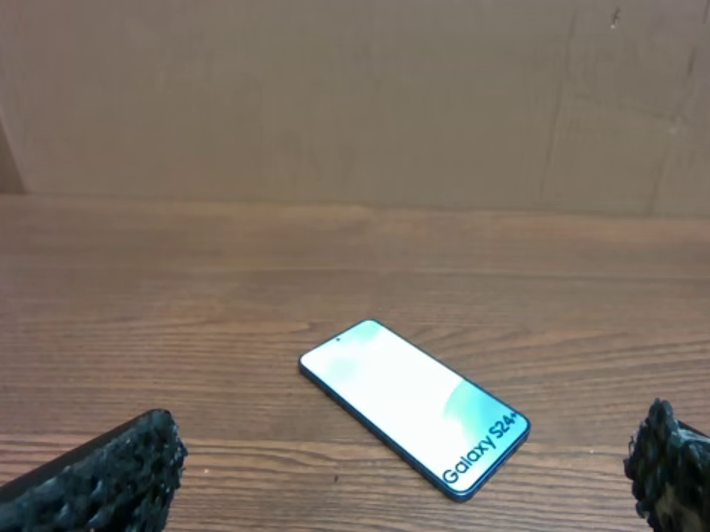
On which side, left or right, of the fingers is the phone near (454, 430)?

right

Along the approach direction, how far must the gripper still advance to reach the phone? No need to be exact.

~151 mm

